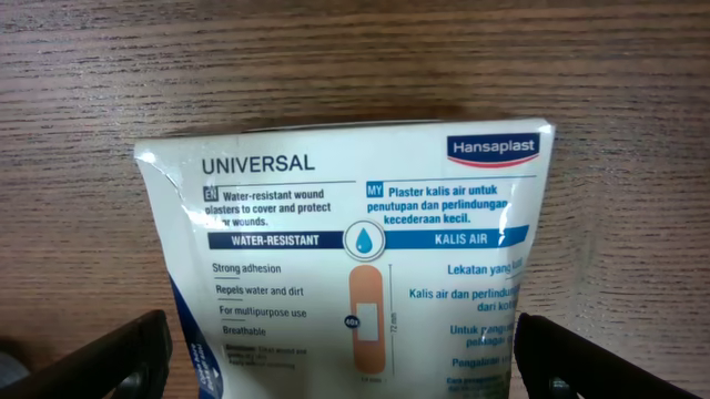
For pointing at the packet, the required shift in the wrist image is up.
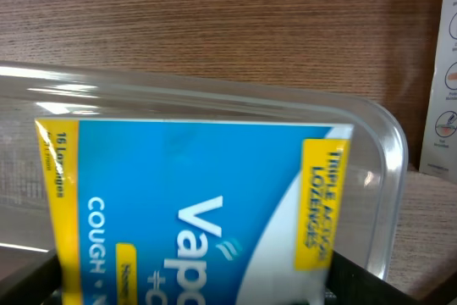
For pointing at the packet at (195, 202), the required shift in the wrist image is up.
